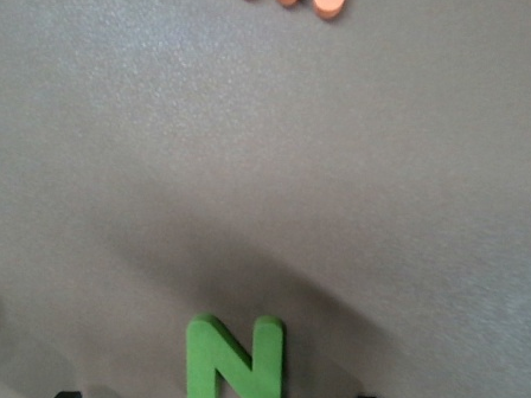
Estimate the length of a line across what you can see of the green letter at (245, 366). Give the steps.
Physical span ≈ 2.9 cm
Edges: (188, 365), (282, 367)
Apparent span = √((282 − 188)² + (367 − 365)²) = 94 px
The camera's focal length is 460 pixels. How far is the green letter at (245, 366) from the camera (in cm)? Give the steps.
Depth = focal length × physical span / apparent span = 460 × 2.9 / 94 = 14.2 cm
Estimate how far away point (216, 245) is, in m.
0.143
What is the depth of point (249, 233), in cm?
14.2
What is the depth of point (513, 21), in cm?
12.5
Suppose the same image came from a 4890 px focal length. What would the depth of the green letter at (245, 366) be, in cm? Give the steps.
Depth = focal length × physical span / apparent span = 4890 × 2.9 / 94 = 150.9 cm
